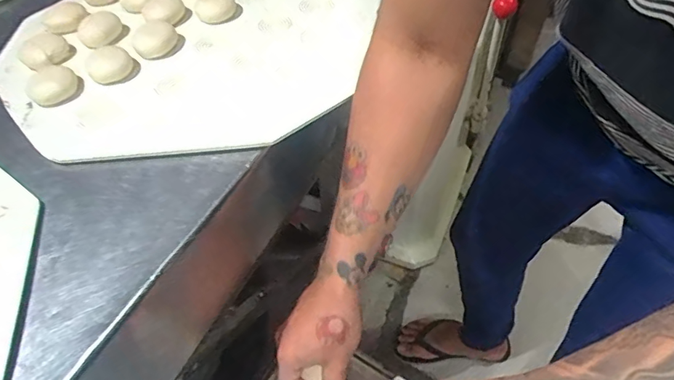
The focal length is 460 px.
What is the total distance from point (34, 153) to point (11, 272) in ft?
0.411

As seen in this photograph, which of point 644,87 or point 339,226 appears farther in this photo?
point 339,226

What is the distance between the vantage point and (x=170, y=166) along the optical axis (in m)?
0.411

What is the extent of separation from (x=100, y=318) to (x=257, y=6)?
410mm

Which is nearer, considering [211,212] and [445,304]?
[211,212]

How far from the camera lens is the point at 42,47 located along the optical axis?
1.615 feet

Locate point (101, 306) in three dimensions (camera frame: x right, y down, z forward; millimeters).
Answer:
(-169, 84, 326)

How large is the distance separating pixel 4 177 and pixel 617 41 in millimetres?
483

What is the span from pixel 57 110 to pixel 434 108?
368 mm

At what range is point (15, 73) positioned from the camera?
1.593ft

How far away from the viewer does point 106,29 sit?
20.48 inches

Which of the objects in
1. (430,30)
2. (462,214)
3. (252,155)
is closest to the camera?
(430,30)

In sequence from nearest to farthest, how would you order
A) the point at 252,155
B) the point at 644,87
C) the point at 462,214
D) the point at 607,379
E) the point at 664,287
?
the point at 644,87
the point at 607,379
the point at 252,155
the point at 664,287
the point at 462,214

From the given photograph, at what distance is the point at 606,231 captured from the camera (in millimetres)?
1255

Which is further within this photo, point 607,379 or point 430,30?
point 430,30

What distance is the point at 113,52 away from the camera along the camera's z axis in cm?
48.9

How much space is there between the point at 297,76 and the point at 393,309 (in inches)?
29.76

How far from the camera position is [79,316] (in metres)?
0.322

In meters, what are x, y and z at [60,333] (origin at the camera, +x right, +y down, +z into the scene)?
(-0.190, 0.098, 0.313)

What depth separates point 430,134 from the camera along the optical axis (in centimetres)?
41.1

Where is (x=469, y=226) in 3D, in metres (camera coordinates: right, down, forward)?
(0.202, 0.055, 0.695)

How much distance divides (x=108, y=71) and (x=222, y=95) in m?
0.125

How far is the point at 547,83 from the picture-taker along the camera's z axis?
1.864ft
